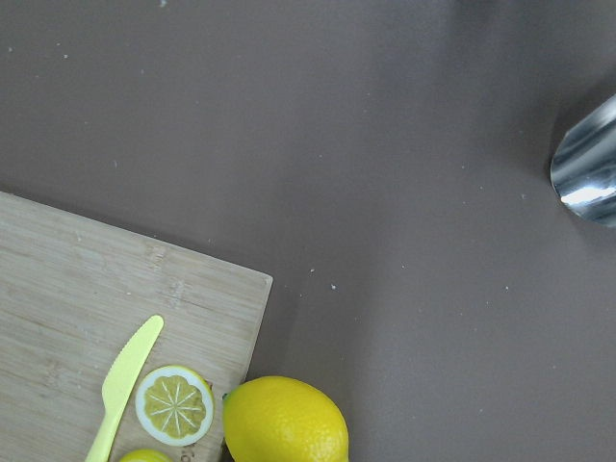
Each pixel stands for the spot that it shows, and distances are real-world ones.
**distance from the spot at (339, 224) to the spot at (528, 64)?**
0.17 meters.

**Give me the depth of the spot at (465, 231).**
0.31 meters.

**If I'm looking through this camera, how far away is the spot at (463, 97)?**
0.31 meters.

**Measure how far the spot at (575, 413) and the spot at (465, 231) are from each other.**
0.14 meters.

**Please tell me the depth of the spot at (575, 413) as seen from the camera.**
0.30 meters.

